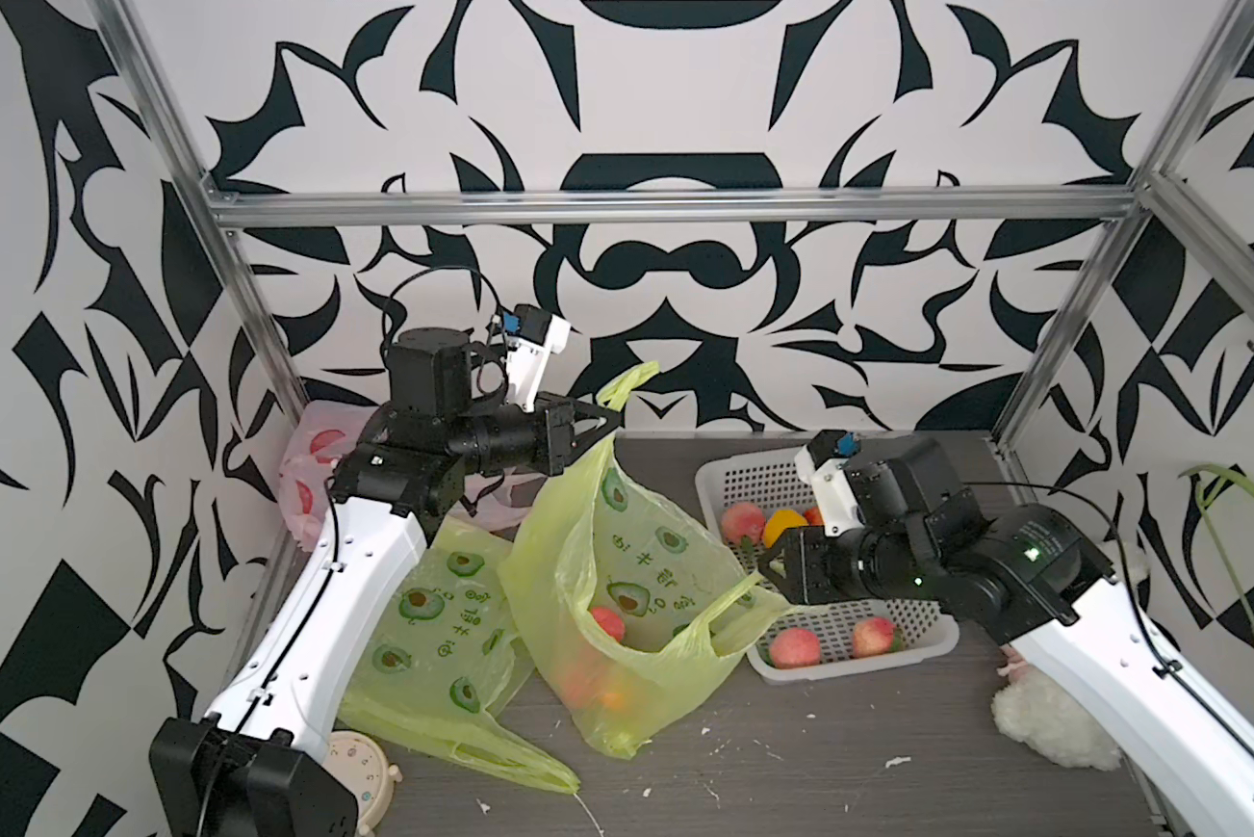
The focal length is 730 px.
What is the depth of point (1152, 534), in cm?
93.0
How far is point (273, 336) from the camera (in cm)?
109.5
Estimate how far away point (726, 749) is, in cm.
89.3
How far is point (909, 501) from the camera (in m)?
0.504
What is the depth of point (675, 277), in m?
1.044
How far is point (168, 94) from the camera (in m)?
0.845
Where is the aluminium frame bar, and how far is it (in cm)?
(224, 203), 93.0 cm
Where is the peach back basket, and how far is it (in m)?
(874, 635), 0.925 m
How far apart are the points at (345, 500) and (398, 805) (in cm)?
48.0
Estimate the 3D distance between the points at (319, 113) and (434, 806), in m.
0.829
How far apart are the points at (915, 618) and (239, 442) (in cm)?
97.1
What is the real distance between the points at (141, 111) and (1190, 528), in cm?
132.2
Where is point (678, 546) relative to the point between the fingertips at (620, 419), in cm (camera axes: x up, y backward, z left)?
-12.8, -5.1, -6.1
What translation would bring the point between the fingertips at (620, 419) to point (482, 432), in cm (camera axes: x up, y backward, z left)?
-2.3, 9.3, 11.7
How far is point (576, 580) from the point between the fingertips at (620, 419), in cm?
16.8
